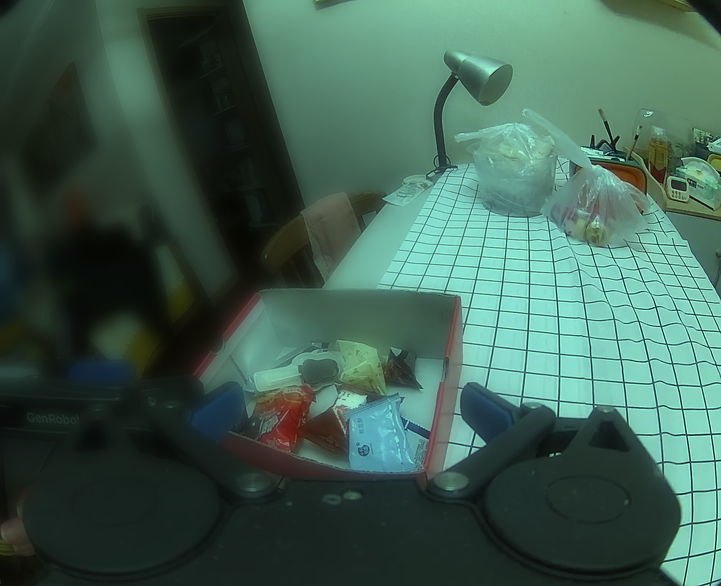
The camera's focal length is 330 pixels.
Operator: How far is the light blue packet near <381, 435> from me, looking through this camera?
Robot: 11.7 inches.
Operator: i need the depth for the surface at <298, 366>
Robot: 17.0 inches.
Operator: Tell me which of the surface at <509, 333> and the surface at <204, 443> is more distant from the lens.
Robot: The surface at <509, 333>.
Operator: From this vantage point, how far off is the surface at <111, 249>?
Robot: 54.6 inches.
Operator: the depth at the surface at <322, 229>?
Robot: 36.4 inches.
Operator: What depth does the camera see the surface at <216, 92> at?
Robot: 98.8 inches.
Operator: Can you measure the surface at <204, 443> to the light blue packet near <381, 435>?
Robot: 10.0 inches.
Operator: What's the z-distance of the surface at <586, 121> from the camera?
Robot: 29.8 inches.
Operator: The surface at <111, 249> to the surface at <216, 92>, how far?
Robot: 81.0 inches.
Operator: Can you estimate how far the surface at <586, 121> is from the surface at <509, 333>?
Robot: 34.7 inches.
